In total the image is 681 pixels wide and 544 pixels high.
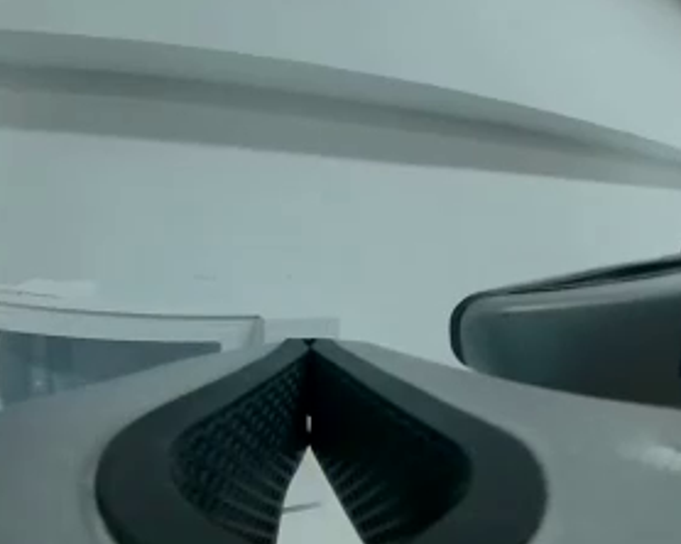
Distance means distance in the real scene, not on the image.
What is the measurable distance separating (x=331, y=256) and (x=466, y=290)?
1.344ft

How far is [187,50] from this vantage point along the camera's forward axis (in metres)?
0.59

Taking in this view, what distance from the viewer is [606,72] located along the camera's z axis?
3.701 ft

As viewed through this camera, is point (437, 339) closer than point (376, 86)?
No

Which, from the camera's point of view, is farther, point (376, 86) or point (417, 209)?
point (417, 209)

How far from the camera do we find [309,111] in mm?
843

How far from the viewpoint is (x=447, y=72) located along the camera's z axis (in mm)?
807

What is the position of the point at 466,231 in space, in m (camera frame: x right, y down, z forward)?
(0.358, -0.104, 1.028)

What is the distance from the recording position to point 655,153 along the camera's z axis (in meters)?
1.45

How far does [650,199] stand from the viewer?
1.47m

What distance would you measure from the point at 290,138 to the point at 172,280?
419mm

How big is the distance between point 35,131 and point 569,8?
179.9 centimetres

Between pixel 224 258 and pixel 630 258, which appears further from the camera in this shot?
pixel 630 258

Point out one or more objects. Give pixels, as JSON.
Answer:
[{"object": "microwave", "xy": [123, 349]}]

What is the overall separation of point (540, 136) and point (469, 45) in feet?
1.62

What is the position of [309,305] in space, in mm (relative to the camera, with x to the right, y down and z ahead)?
(-69, 76, 861)

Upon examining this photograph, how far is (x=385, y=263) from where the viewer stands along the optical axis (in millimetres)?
932

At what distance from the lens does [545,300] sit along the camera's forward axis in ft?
0.29
